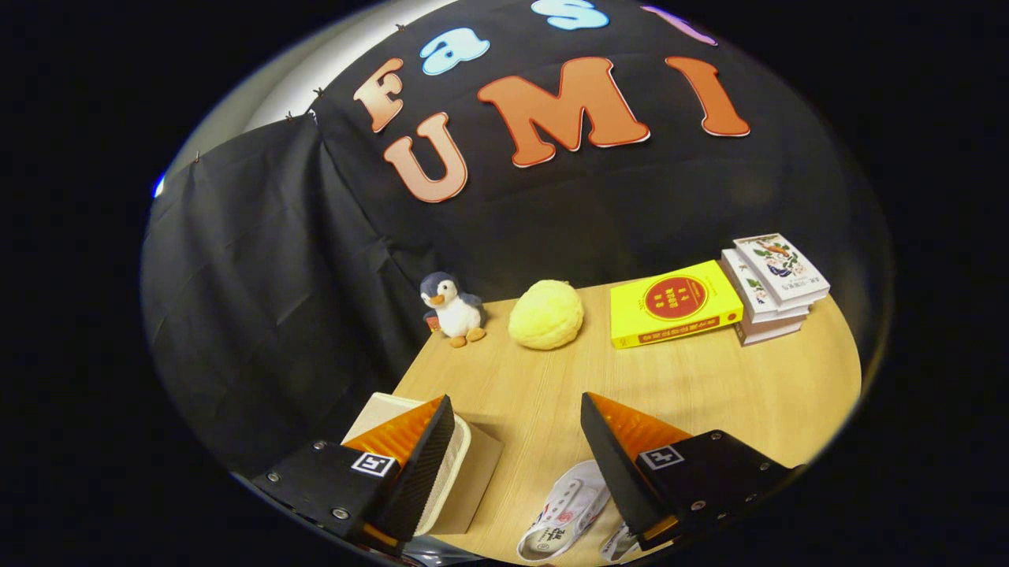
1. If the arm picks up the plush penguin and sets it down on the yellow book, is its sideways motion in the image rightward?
yes
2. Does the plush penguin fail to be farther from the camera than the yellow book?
no
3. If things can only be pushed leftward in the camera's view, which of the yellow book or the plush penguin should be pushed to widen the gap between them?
the plush penguin
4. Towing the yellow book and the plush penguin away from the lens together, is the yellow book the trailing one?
yes
